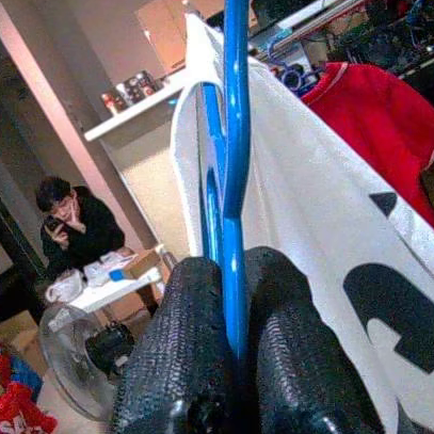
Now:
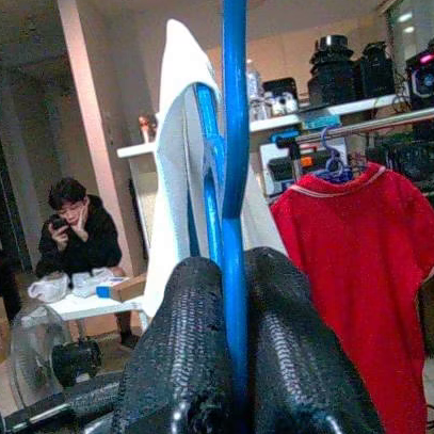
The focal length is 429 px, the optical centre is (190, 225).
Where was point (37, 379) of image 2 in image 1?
[80, 374]
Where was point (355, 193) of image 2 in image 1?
[322, 100]
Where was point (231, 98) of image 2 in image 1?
moved
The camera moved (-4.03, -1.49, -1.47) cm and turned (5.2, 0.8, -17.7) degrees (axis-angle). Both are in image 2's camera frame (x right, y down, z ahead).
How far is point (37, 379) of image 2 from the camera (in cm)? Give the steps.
Match in image 1: (80, 374)
Lens distortion: small
With the camera's turn undone = (80, 374) rotated by (-5.2, -0.8, 17.7) degrees = (22, 376)
Parallax in x = 22 − 37 = -15 px
Pixels from centre = 22 − 190 = -168 px
Depth = (focal length × move right − pixels from centre × move ahead) / parallax = (429 × (-4.03) − (-168) × (-1.47)) / (-15) = (-1728.87 − 246.96) / (-15) = -1975.83 / (-15) = 131.7 cm
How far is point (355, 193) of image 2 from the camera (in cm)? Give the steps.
Match in image 1: (322, 100)
Lens distortion: small
With the camera's turn undone = (322, 100) rotated by (-5.2, -0.8, 17.7) degrees = (338, 185)
Parallax in x = 338 − 355 = -17 px
Pixels from centre = 338 − 190 = 148 px
Depth = (focal length × move right − pixels from centre × move ahead) / parallax = (429 × (-4.03) − 148 × (-1.47)) / (-17) = (-1728.87 − (-217.56)) / (-17) = -1511.31 / (-17) = 88.9 cm
